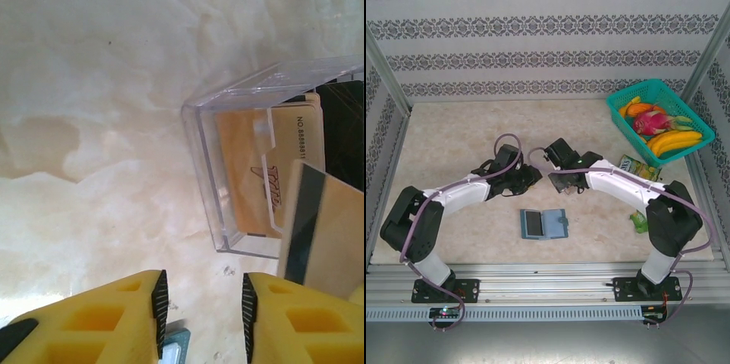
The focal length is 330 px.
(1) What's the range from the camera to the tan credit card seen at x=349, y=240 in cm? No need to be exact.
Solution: 13 cm
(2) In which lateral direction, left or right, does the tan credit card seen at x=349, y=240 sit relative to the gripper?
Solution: right
